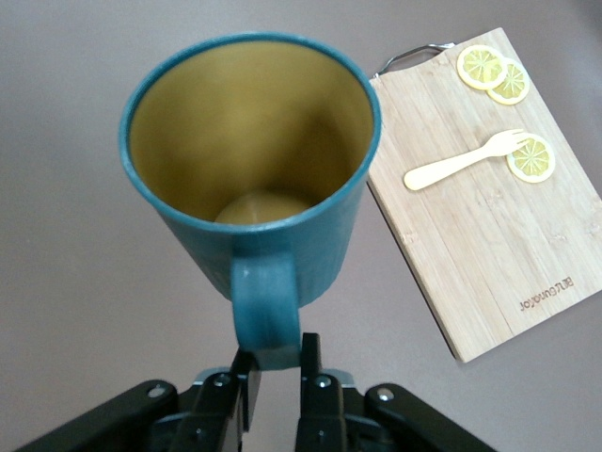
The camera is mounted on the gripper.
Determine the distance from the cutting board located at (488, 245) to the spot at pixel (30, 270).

49.4 centimeters

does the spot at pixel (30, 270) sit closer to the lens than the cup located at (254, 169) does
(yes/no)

No.

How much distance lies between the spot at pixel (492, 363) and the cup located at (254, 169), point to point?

About 37.2 centimeters, straight-line.

